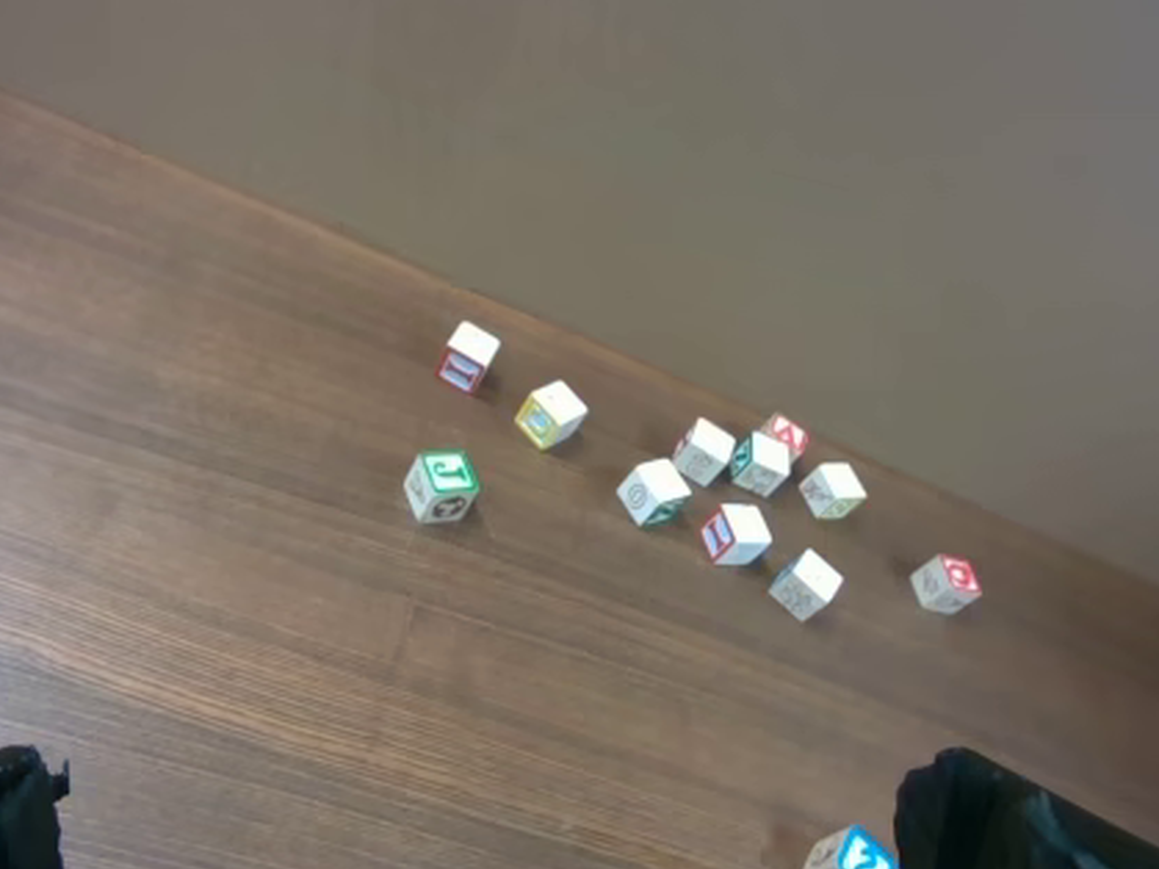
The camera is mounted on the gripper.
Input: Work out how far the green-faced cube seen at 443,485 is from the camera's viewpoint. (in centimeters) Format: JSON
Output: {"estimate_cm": 50.6}
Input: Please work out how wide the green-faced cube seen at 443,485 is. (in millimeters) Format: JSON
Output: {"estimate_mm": 44}
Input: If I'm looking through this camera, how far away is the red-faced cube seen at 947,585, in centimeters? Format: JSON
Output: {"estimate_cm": 63.3}
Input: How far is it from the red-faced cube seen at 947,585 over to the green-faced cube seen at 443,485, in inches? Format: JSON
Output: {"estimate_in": 14.9}
